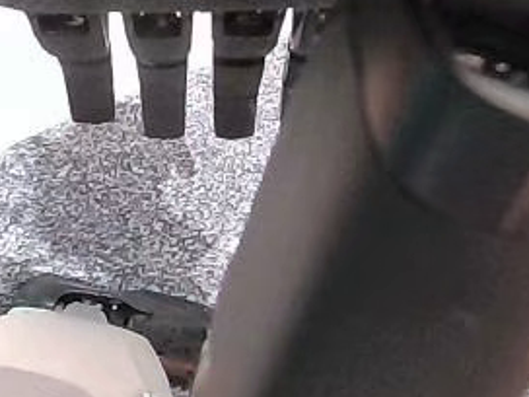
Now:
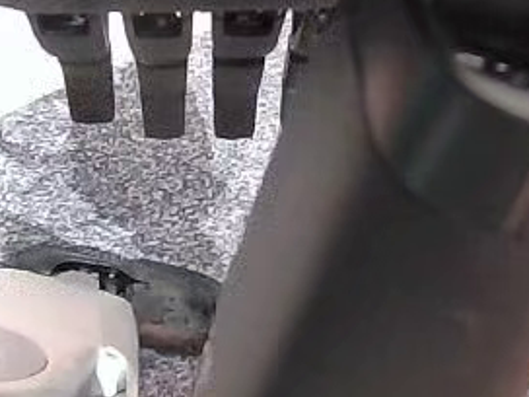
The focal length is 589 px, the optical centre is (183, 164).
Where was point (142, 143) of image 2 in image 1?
[143, 171]
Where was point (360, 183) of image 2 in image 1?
on the gripper
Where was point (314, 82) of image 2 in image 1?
on the gripper
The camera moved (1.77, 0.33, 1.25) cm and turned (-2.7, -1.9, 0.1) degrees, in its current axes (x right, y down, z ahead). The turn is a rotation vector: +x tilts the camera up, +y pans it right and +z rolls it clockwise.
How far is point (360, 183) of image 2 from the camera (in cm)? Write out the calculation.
Match in image 1: it moves with the camera, so can't triangulate
Depth ~ 6.2 cm
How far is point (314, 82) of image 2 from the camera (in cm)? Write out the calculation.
Match in image 1: it moves with the camera, so can't triangulate
Depth ~ 6.9 cm
